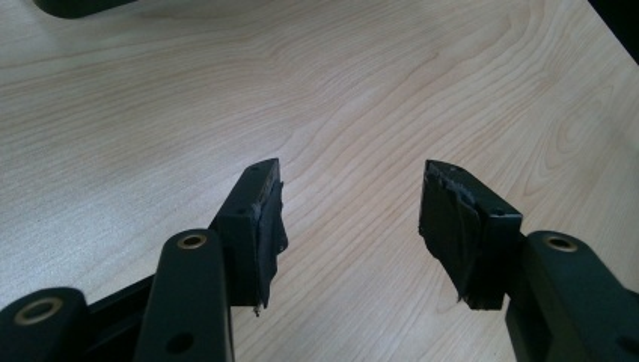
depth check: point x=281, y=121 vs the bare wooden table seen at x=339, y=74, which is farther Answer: The bare wooden table seen at x=339, y=74.
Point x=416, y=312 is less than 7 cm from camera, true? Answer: No.
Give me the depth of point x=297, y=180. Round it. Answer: ~18 cm.
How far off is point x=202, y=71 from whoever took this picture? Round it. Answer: ~18 cm.
